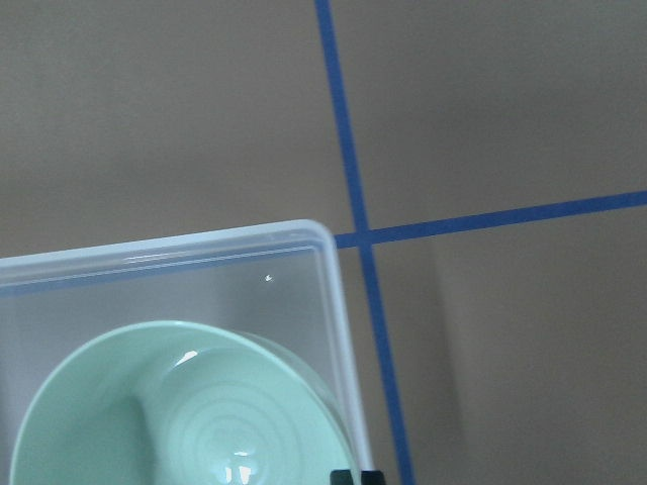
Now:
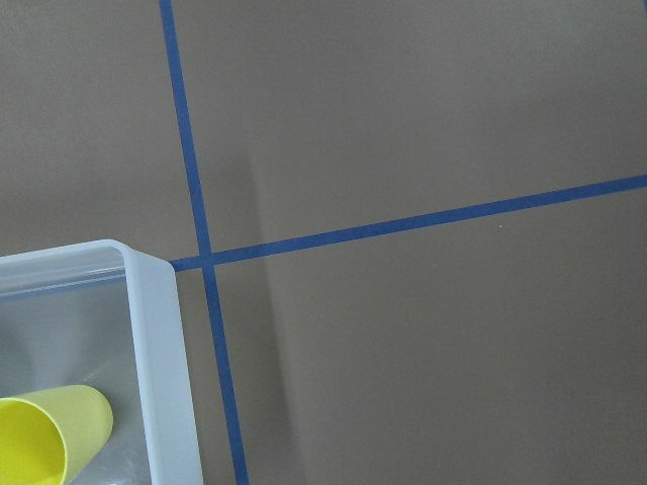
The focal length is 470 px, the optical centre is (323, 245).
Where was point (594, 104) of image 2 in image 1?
out of view
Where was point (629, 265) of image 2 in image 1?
out of view
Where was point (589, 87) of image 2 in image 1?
out of view
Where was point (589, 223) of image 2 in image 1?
out of view
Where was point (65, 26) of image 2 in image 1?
out of view
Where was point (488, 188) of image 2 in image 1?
out of view
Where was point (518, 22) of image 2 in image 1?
out of view
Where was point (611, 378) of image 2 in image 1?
out of view
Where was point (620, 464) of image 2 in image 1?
out of view
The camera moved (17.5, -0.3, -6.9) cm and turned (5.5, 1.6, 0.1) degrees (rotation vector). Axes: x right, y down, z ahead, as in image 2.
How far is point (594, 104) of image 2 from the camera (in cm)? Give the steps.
Same point in image 1: out of view, so can't triangulate
Estimated depth ≈ 38.7 cm
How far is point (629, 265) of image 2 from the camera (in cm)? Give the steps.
Same point in image 1: out of view, so can't triangulate
Estimated depth ≈ 37.8 cm
